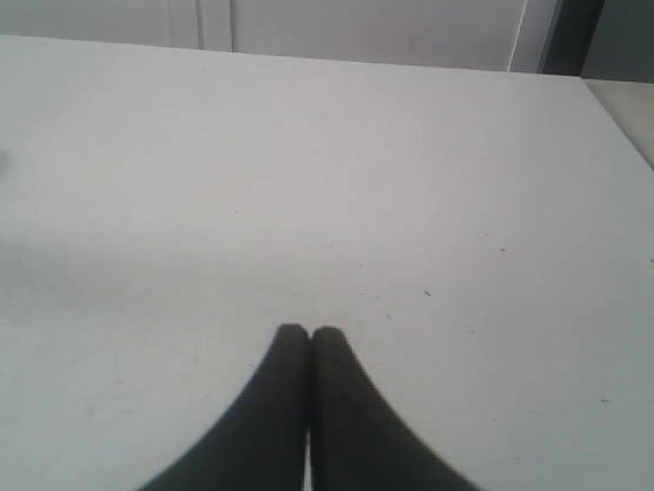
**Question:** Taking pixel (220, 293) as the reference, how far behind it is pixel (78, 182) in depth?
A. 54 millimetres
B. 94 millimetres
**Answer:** B

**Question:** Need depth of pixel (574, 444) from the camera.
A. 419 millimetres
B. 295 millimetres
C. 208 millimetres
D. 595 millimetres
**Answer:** B

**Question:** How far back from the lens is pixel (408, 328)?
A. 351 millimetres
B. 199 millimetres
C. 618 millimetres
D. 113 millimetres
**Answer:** A

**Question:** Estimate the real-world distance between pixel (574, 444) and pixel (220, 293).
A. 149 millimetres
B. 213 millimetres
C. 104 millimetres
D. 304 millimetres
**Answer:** B

